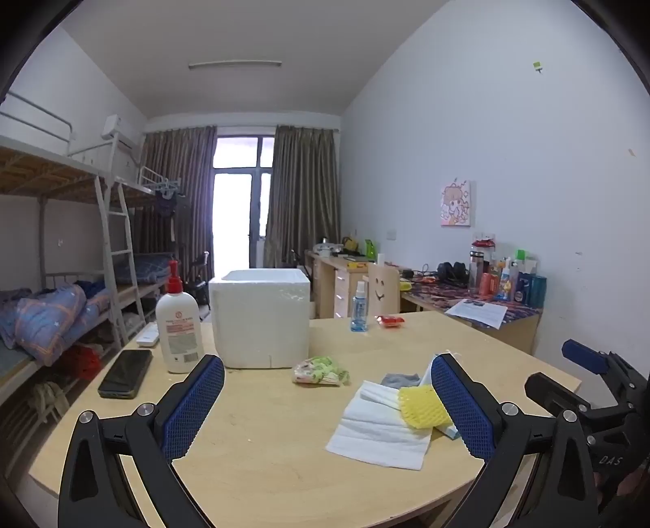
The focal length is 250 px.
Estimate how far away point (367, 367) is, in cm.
47.4
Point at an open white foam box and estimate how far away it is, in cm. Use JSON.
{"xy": [259, 316], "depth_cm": 40.9}
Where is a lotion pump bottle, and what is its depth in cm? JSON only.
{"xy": [179, 324], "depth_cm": 35.5}
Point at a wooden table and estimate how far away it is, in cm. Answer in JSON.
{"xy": [263, 454], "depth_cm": 23.5}
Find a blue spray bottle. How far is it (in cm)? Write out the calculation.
Position in the image: (360, 308)
Endpoints: (358, 331), (359, 281)
Span in the image = √((359 - 358)² + (331 - 281)²) = 50 px
True span ≈ 13.4 cm
Depth = focal length · true span / span in the image = 250 · 13.4 / 50 = 67.0 cm
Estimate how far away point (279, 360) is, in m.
0.434
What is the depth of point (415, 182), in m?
1.900
